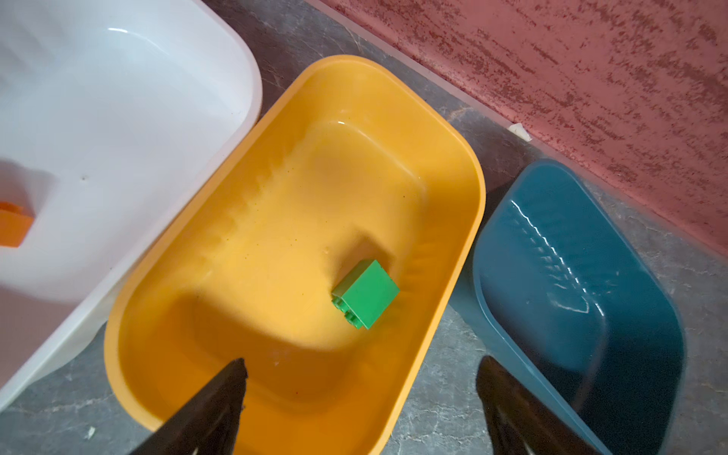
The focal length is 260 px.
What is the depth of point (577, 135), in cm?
33.0
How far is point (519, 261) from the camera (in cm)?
28.2
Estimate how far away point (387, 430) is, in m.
0.151
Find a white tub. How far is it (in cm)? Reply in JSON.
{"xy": [118, 118], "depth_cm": 18.8}
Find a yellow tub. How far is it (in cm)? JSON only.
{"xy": [275, 220], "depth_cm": 21.2}
